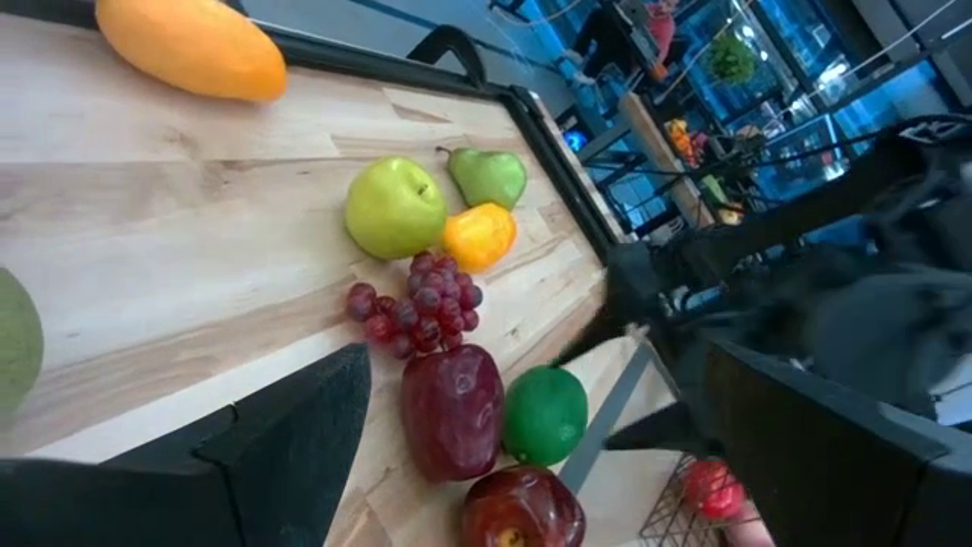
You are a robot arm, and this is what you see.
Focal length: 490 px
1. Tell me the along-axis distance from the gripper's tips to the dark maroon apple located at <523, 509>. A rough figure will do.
About 13 centimeters.
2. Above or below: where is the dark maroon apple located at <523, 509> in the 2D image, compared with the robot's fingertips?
Below.
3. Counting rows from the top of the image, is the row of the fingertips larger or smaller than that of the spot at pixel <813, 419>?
Smaller.
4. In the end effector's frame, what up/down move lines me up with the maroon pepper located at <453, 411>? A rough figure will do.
Down: 12 centimeters.
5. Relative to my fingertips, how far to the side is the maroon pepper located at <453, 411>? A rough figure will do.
Left: 3 centimeters.
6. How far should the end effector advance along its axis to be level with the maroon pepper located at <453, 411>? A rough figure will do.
About 16 centimeters.
